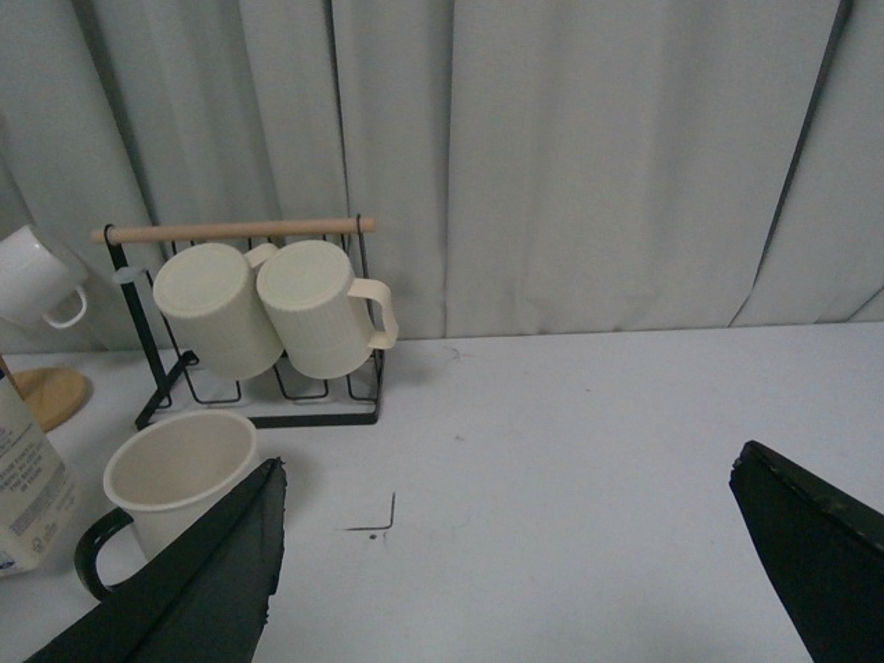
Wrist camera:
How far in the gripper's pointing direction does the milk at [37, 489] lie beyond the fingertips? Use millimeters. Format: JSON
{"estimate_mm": 161}
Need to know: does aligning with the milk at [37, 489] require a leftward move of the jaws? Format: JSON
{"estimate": true}
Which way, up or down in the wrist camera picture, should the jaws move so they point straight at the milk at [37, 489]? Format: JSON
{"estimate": "down"}
